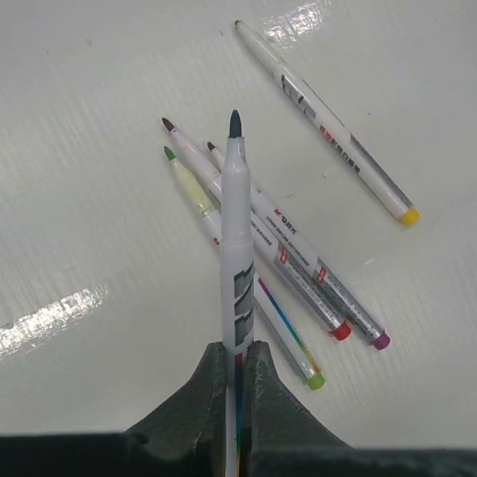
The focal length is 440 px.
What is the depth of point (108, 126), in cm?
19.8
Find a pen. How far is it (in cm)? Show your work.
Location: (298, 91)
Endpoints: (236, 22), (414, 221)
Span in the image = sqrt((414 - 236)**2 + (221 - 22)**2) = 267 px
Actual span ~ 12.9 cm
Depth = focal length * actual span / span in the image = 440 * 12.9 / 267 = 21.3 cm
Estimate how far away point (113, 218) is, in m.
0.20
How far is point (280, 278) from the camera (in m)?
0.22
